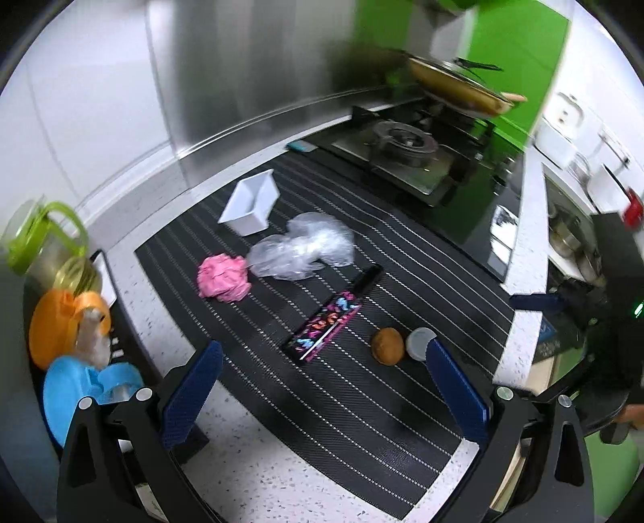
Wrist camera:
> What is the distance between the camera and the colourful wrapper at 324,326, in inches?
8.3 inches
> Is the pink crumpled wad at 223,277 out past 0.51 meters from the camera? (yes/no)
no
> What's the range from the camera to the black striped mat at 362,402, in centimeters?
19.6 centimeters
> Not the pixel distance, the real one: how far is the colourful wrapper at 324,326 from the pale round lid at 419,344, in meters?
0.095 meters
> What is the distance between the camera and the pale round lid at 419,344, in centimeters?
21.9 centimeters
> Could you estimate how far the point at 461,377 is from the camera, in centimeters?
7.4 centimeters
